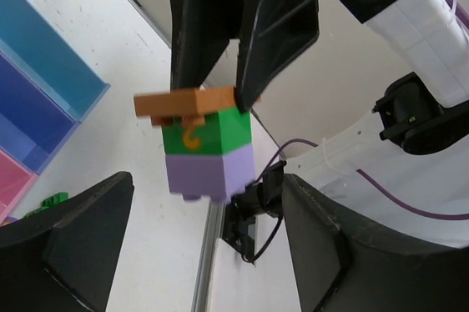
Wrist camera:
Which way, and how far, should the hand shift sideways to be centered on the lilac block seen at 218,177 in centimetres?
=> 0.6 centimetres right
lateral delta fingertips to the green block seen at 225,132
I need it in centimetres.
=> 0.9 centimetres right
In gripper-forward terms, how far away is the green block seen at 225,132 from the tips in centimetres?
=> approx. 1.1 centimetres
